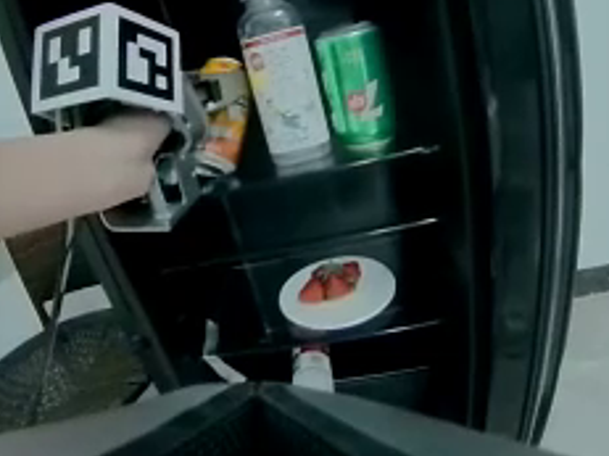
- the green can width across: 60 millimetres.
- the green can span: 115 millimetres.
